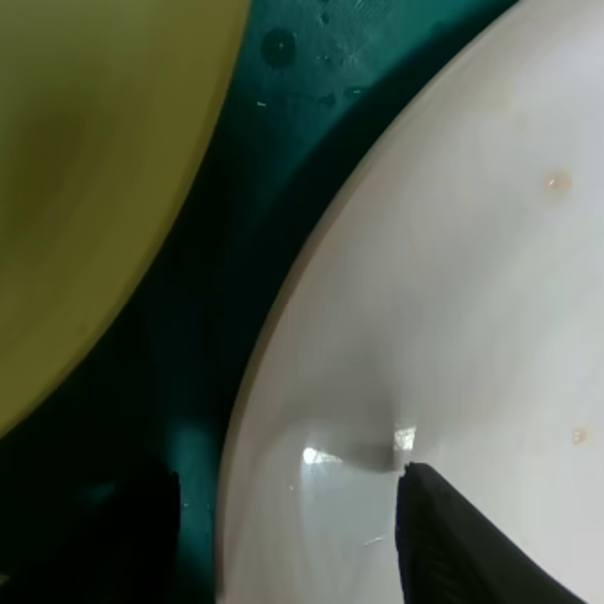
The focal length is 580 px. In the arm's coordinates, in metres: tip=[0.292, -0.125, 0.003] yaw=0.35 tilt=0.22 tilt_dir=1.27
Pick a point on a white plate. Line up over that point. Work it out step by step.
White plate: pixel (569, 293)
Where the gripper would land: (280, 477)
Error right in the image: about 0.050 m
Error up in the image: about 0.030 m
Image right, in the arm's axes = (cos(yaw), sin(yaw)) = (cos(0.35), sin(0.35)) = (0.939, 0.343)
Image up, in the arm's axes = (-sin(yaw), cos(yaw)) = (-0.343, 0.939)
Move = error right * image right + error up * image up = 0.050 * (0.939, 0.343) + 0.030 * (-0.343, 0.939) = (0.037, 0.045) m
New position = tip + move = (0.292, -0.125) + (0.037, 0.045) = (0.329, -0.080) m
Distance to move = sqrt(0.037^2 + 0.045^2) = 0.058 m
Lined up before moving (within 0.02 m)? 0.058 >= 0.02, so no
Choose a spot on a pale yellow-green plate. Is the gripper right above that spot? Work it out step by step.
Pale yellow-green plate: pixel (38, 106)
Where the gripper would land: (280, 477)
Error right in the image: about -0.033 m
Error up in the image: about 0.060 m
Image right, in the arm's axes = (cos(yaw), sin(yaw)) = (cos(0.35), sin(0.35)) = (0.939, 0.343)
Image up, in the arm's axes = (-sin(yaw), cos(yaw)) = (-0.343, 0.939)
Move = error right * image right + error up * image up = -0.033 * (0.939, 0.343) + 0.060 * (-0.343, 0.939) = (-0.052, 0.045) m
New position = tip + move = (0.292, -0.125) + (-0.052, 0.045) = (0.240, -0.080) m
Distance to move = sqrt((-0.052)^2 + 0.045^2) = 0.069 m
Lined up (within 0.02 m)? 0.069 >= 0.02, so no
